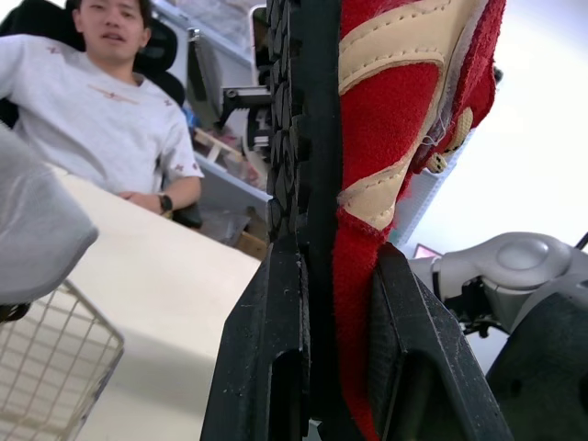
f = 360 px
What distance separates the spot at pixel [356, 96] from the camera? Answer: 3.0 in
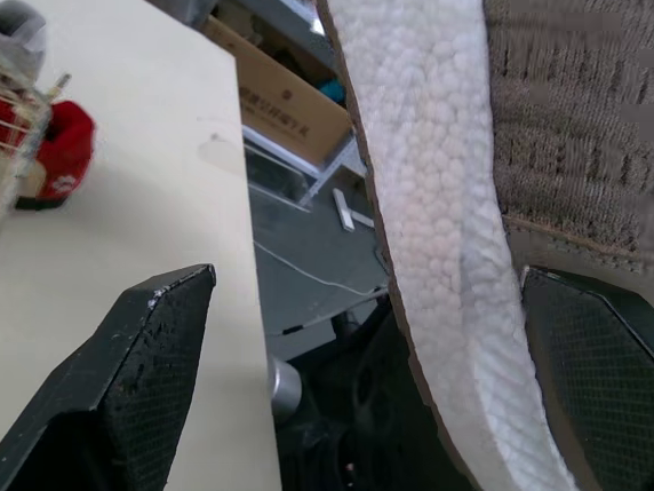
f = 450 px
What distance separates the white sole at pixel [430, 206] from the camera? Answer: 3.9 in
